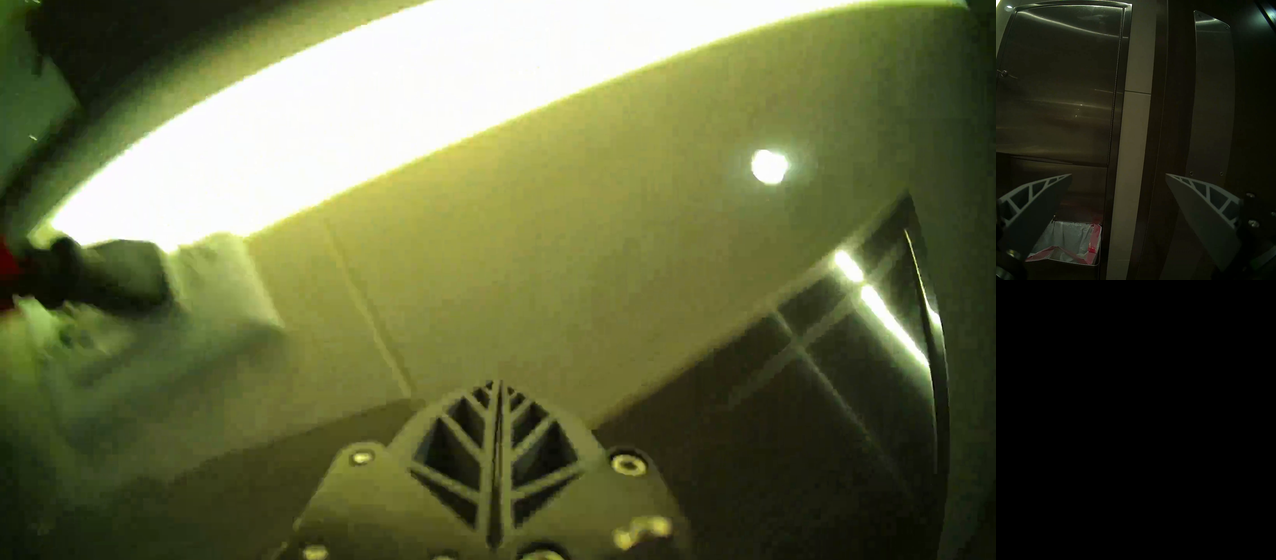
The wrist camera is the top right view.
So how far is the surface at (x=1093, y=64) from the small round lock seen at (x=1004, y=73)?
Answer:
Approx. 299 millimetres
Going by depth from the camera, is the surface at (x=1143, y=201) the nearer one relative to the surface at (x=1123, y=79)? True or false?
Answer:
False
Which of the surface at (x=1071, y=54) and the surface at (x=1090, y=212) is at the front, depth-wise?
Answer:
The surface at (x=1071, y=54)
Depth of the small round lock seen at (x=1004, y=73) from the viewer?
Answer:
Approx. 329 millimetres
For the log: distance between the surface at (x=1090, y=212) and the surface at (x=1123, y=79)?
Answer:
Approx. 428 millimetres
How far is the surface at (x=1203, y=83) from the surface at (x=1204, y=26)?
Answer:
Approx. 197 millimetres
For this image, determine the depth of the surface at (x=1093, y=64).
Answer:
Approx. 355 millimetres
Depth reading at the surface at (x=1204, y=26)?
Answer:
Approx. 377 millimetres
